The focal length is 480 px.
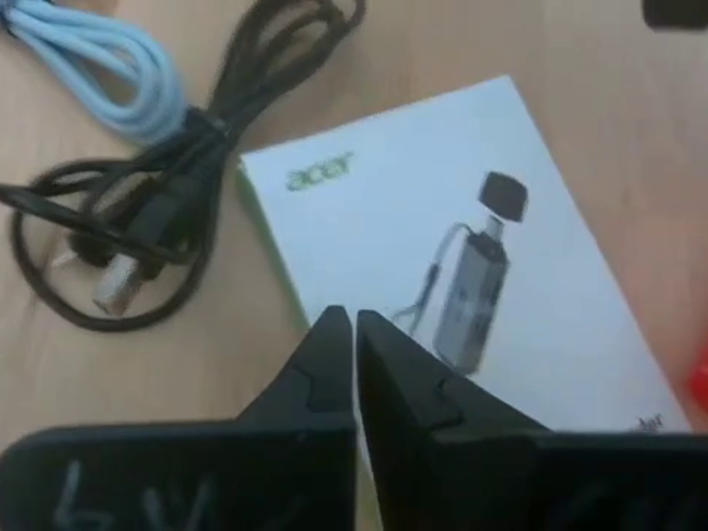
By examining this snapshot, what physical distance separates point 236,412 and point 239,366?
0.039 feet

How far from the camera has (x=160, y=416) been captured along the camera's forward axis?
4.81 inches

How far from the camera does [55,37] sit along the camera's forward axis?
12.4 cm

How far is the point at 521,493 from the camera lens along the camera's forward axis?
4.3 centimetres

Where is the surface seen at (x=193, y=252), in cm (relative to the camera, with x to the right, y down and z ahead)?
(-4.4, -0.3, 12.9)

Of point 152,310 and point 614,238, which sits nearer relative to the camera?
point 152,310

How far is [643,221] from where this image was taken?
0.540 feet

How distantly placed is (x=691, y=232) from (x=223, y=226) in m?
0.15

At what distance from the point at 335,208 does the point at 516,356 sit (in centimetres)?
6.3

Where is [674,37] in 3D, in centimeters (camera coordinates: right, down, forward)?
(11.7, -8.3, 18.5)

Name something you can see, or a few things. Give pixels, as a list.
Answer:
- pale blue cable (64, 43)
- coiled black cable (143, 221)

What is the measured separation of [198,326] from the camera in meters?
0.13

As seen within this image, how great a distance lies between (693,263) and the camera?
0.16m

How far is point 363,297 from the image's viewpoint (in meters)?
0.13

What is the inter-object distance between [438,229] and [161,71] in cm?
8.6

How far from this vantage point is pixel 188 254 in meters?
0.13

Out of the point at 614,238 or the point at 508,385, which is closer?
the point at 508,385

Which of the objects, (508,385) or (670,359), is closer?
(508,385)
